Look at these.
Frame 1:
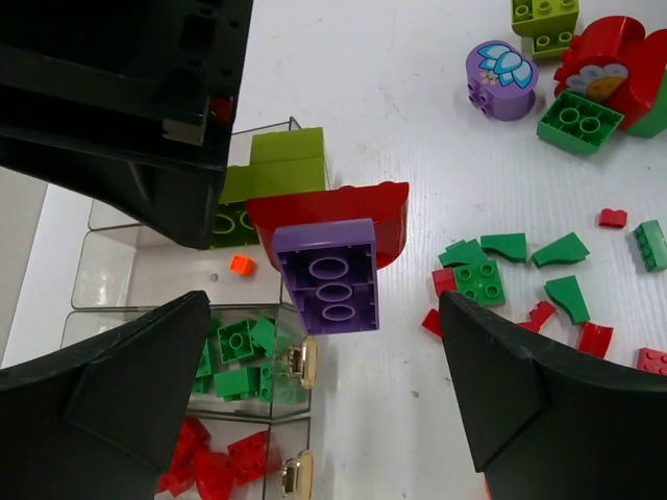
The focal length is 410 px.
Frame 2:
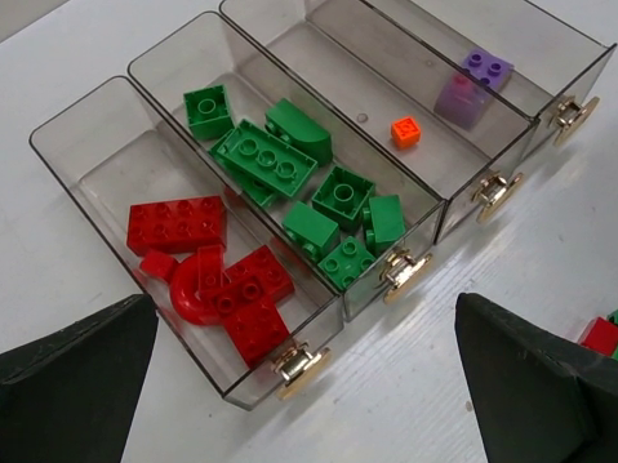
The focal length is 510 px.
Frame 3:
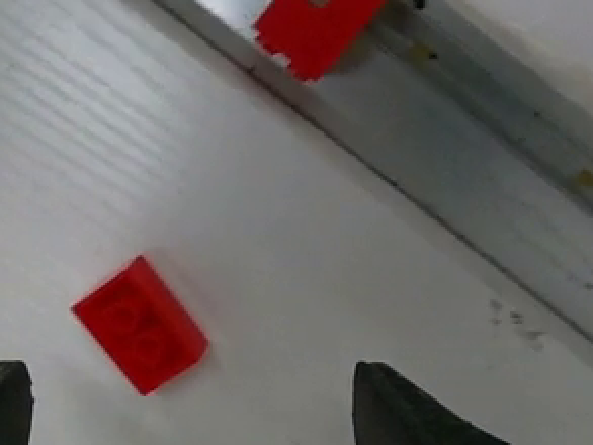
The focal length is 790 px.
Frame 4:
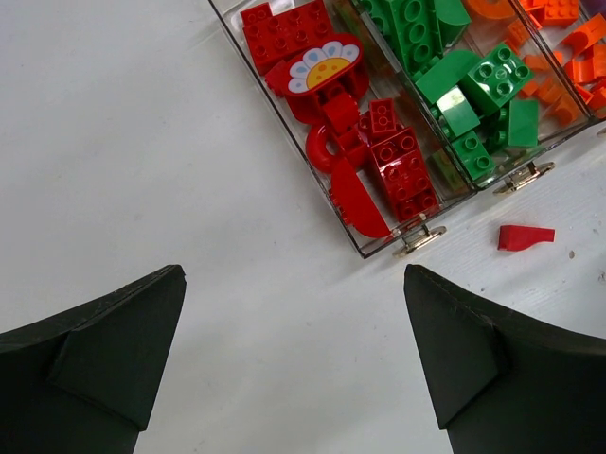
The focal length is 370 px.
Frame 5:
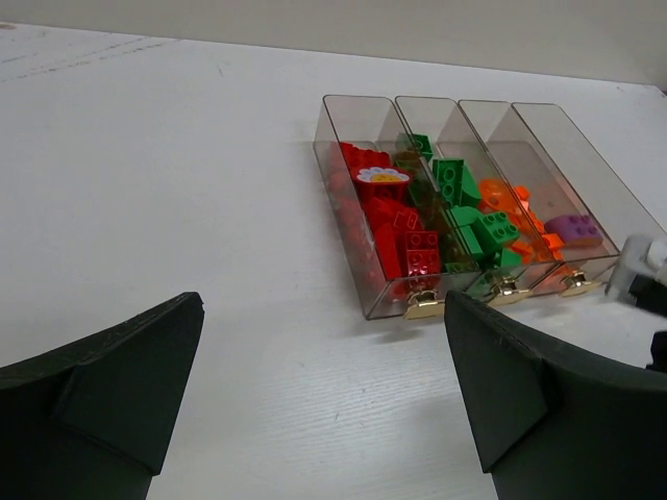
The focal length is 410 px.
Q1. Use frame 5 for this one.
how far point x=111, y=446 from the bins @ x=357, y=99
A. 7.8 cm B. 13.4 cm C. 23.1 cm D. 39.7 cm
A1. D

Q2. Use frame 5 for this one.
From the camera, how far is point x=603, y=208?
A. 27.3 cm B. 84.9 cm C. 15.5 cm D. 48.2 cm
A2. D

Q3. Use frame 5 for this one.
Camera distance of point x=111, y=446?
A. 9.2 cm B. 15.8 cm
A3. A

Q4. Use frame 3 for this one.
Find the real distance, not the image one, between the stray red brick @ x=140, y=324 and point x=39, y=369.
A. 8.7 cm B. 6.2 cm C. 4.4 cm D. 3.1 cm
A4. D

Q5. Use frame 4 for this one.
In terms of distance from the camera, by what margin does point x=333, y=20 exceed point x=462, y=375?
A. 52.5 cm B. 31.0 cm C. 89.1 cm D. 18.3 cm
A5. D

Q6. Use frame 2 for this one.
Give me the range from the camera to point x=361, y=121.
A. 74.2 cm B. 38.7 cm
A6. B

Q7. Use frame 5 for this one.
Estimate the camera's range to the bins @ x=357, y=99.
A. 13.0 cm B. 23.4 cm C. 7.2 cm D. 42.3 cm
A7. D

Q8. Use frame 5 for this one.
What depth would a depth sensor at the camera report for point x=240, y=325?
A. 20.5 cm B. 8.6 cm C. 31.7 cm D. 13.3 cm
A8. C

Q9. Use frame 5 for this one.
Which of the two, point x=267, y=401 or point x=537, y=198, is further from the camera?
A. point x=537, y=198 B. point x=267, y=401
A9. A

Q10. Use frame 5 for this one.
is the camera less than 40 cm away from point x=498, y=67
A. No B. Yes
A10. A

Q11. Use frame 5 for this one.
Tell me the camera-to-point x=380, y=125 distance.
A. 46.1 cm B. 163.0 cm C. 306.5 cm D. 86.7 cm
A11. A

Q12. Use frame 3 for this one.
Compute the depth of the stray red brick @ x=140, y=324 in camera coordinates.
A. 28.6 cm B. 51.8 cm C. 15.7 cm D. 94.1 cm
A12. C

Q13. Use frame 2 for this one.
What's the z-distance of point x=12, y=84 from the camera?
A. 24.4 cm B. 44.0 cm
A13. B

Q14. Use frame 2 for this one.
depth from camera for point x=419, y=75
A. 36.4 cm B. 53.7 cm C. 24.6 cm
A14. A

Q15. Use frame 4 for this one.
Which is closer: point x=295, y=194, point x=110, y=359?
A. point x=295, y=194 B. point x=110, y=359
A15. B

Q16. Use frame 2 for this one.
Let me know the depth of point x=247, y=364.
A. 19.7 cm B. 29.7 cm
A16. B

